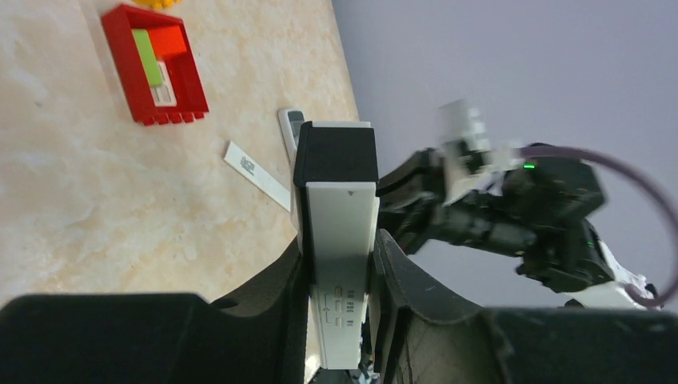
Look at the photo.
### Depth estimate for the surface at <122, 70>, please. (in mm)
309 millimetres

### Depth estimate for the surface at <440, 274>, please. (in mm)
912 millimetres

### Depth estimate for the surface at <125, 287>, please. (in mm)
288 millimetres

